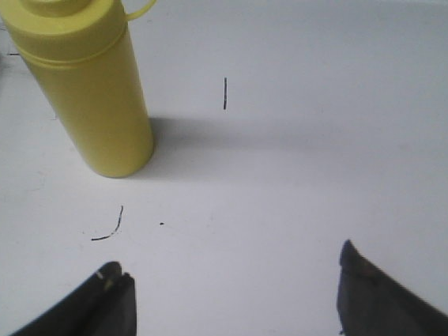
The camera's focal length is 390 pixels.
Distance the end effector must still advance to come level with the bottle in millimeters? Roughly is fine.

approx. 118 millimetres

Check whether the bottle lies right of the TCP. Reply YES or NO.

NO

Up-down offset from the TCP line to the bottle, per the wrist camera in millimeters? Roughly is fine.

up by 66 millimetres

